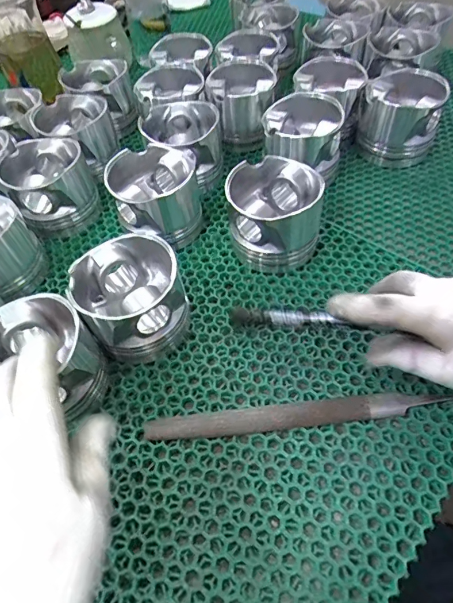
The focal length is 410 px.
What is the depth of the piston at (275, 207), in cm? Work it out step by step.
Edges: (274, 156), (274, 273)
Real size ≈ 11.5 cm
Size in pixels = 273 − 156 = 117 px
Distance = focal length × real size / size in pixels = 410 × 11.5 / 117 = 40.3 cm
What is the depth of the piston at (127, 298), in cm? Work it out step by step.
Edges: (100, 244), (172, 348)
Real size ≈ 11.0 cm
Size in pixels = √((172 − 100)² + (348 − 244)²) = 126 px
Distance = focal length × real size / size in pixels = 410 × 11.0 / 126 = 35.8 cm
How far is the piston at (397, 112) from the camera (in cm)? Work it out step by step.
Edges: (404, 68), (404, 168)
Real size ≈ 11.8 cm
Size in pixels = 168 − 68 = 100 px
Distance = focal length × real size / size in pixels = 410 × 11.8 / 100 = 48.4 cm
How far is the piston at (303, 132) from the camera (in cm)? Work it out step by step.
Edges: (326, 95), (326, 185)
Real size ≈ 10.3 cm
Size in pixels = 185 − 95 = 90 px
Distance = focal length × real size / size in pixels = 410 × 10.3 / 90 = 46.9 cm
